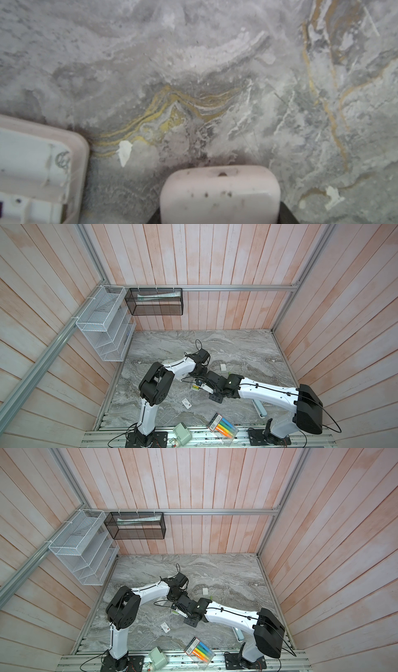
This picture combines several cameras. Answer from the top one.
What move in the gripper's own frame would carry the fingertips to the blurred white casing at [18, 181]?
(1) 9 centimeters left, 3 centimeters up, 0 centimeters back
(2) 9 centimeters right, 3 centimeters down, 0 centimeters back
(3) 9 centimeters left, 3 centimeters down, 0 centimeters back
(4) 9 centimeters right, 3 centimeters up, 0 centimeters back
(1) 9 centimeters left, 3 centimeters up, 0 centimeters back

